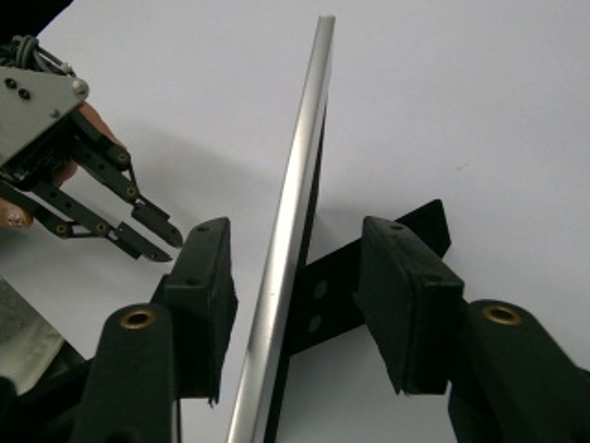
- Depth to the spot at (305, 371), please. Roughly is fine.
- about 25 centimetres
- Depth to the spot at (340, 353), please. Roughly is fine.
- about 25 centimetres
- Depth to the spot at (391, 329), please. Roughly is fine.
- about 8 centimetres
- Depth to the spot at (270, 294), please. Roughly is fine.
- about 11 centimetres
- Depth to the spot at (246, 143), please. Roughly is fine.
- about 35 centimetres
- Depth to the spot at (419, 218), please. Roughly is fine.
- about 22 centimetres
